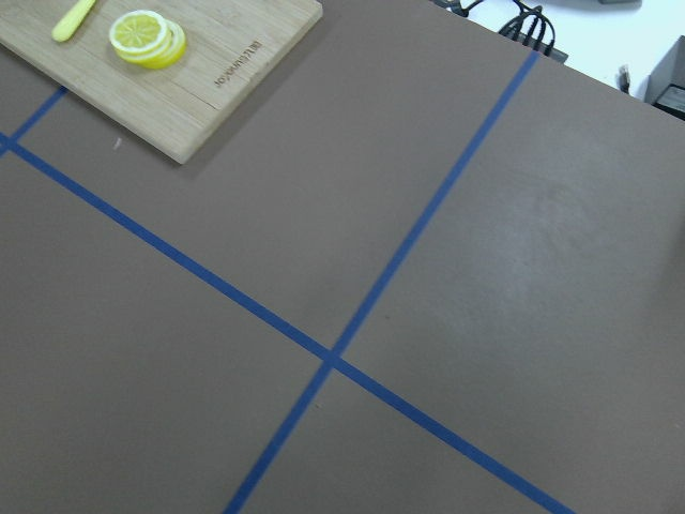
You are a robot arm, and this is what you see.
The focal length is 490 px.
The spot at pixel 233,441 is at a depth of 15.6 in.
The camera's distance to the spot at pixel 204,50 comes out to 20.5 in.
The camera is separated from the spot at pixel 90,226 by 18.3 in.
